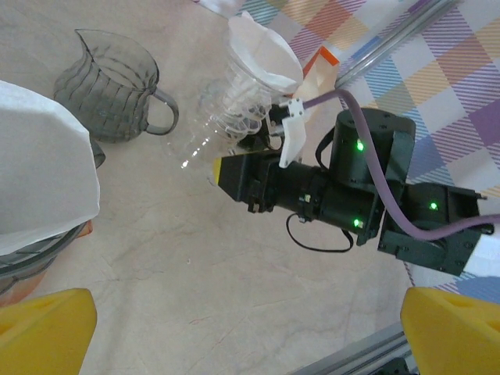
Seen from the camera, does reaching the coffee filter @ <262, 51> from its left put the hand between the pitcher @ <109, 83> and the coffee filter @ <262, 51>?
yes
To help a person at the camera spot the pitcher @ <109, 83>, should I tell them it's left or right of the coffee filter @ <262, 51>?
left
